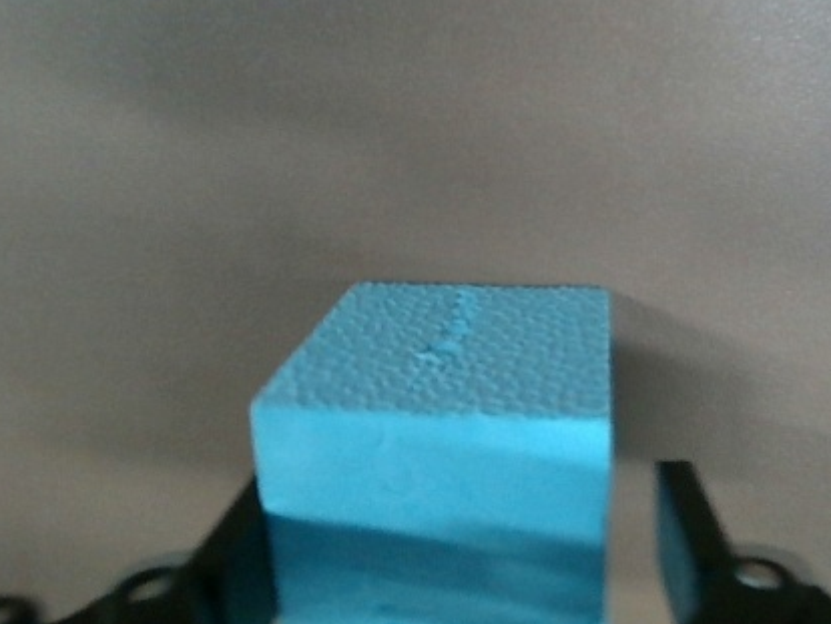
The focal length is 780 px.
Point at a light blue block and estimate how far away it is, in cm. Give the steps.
Pixel: (432, 436)
Edge pixels: (259, 482), (609, 482)
Size in pixels = 609 − 259 = 350 px
Actual size ≈ 5.8 cm
Distance from the camera = focal length × actual size / size in pixels = 780 × 5.8 / 350 = 12.9 cm
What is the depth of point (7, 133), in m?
0.18
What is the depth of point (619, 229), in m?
0.17
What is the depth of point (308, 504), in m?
0.13
